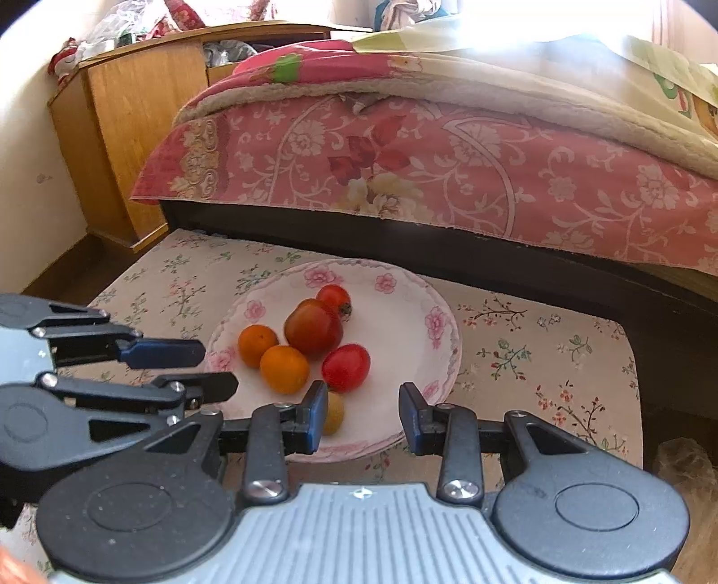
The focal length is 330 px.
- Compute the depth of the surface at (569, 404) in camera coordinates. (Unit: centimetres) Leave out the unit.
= 20.3
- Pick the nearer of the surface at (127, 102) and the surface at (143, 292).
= surface at (143, 292)
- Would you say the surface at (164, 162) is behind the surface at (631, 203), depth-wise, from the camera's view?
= Yep
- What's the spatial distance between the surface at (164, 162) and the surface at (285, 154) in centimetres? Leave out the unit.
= 21.0
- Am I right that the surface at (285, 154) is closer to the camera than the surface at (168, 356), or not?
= Nope
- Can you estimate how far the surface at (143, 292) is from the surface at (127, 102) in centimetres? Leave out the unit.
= 59.1
